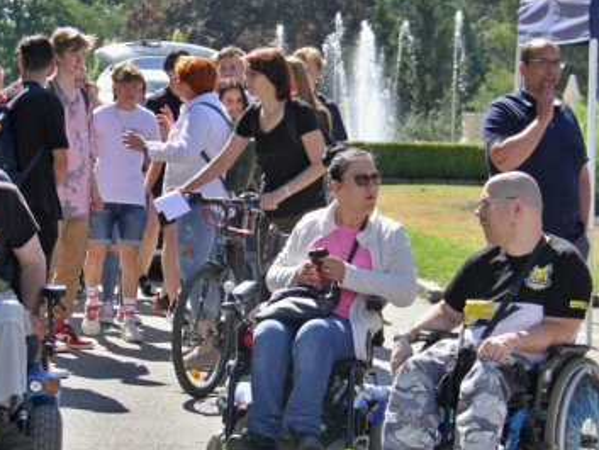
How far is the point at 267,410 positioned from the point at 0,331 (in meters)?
1.17

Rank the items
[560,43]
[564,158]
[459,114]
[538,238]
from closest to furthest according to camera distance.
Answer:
[538,238], [564,158], [560,43], [459,114]

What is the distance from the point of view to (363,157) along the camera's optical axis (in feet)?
26.6

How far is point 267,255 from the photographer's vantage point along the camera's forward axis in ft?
34.5

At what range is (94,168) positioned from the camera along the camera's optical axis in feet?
39.9

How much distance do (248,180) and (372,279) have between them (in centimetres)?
461

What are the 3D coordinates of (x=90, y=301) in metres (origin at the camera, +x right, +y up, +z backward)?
(-1.47, -0.54, -13.01)

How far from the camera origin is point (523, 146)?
945 cm

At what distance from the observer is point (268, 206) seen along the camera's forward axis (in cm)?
1015

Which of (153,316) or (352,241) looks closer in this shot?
(352,241)

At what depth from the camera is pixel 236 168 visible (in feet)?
41.0

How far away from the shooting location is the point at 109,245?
43.1ft

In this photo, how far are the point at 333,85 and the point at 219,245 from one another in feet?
157

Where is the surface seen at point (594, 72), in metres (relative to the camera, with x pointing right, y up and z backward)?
(2.03, 1.05, -12.73)

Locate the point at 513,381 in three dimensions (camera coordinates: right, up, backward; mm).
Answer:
(816, -596, -7055)

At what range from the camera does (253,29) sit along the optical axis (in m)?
67.5

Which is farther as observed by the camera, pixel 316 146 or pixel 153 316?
pixel 153 316

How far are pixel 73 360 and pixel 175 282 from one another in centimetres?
101

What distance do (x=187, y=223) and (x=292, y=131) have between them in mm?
1624

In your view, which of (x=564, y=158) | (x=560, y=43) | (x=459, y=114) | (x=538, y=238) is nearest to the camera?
(x=538, y=238)

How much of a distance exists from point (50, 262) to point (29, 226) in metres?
3.44

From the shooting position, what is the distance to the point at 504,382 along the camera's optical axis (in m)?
7.00

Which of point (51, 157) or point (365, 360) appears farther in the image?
point (51, 157)
